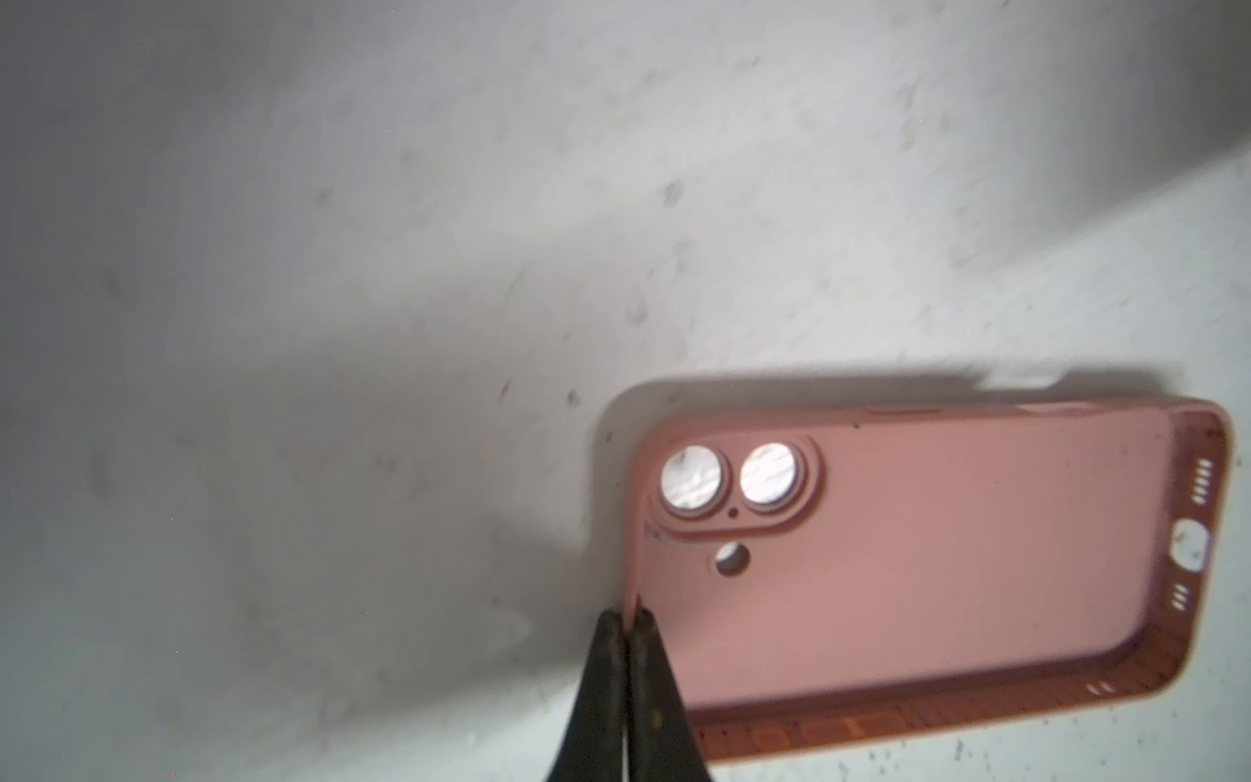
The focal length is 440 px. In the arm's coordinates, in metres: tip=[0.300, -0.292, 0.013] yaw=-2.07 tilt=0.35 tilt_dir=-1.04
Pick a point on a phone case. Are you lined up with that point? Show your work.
Phone case: at (971, 571)
Going straight down, the gripper lands at: (616, 628)
Gap right in the image ≈ 0.087 m
Gap up in the image ≈ 0.005 m
Image right, in the arm's axes = (cos(yaw), sin(yaw)) = (cos(-2.07), sin(-2.07)) = (-0.479, -0.878)
Image up, in the arm's axes = (-sin(yaw), cos(yaw)) = (0.878, -0.479)
Move = gap right × image right + gap up × image up = 0.087 × (-0.479, -0.878) + 0.005 × (0.878, -0.479) = (-0.037, -0.079) m
Goal = tip + move = (0.300, -0.292) + (-0.037, -0.079) = (0.263, -0.371) m
Distance to move = √((-0.037)² + (-0.079)²) = 0.087 m
Lined up (within 0.02 m)? 0.087 ≥ 0.02, so no
